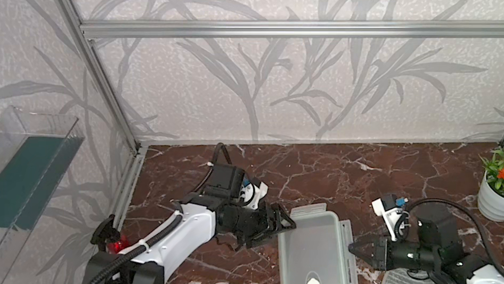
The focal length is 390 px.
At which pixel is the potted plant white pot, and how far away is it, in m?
(492, 205), 0.990 m
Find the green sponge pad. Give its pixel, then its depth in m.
(18, 200), 0.628 m
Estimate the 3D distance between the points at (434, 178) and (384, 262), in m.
0.503
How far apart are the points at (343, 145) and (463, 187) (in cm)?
37.3
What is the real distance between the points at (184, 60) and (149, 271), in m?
0.726
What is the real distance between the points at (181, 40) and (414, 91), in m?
0.653
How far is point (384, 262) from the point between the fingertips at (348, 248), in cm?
11.0
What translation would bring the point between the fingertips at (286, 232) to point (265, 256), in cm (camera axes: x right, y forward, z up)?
-5.8, 9.2, -7.3
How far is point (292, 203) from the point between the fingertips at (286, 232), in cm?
20.6
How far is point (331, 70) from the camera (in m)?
1.080
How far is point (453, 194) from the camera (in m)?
1.109
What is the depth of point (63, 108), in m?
0.929
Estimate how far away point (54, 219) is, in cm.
89.7
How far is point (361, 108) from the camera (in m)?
1.180
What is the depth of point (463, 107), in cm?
118.2
